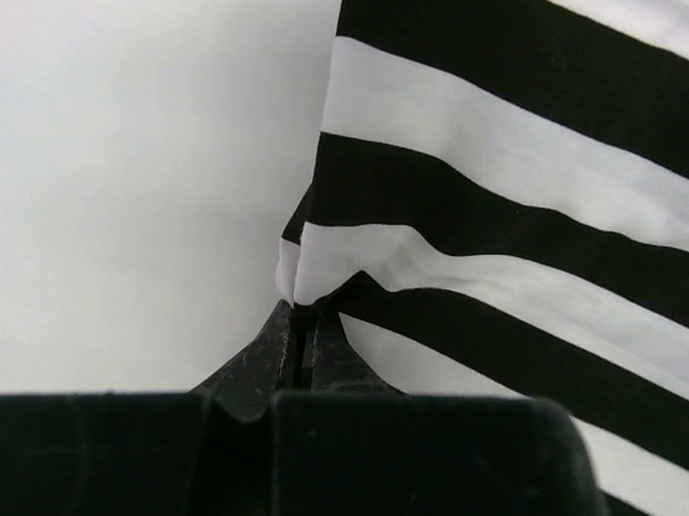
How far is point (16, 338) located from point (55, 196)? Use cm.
7.8 cm.

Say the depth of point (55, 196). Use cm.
19.9 cm.

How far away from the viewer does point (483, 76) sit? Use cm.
14.1 cm.

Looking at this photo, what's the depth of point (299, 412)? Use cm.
3.6 cm.

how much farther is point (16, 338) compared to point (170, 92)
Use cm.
5.0 cm.

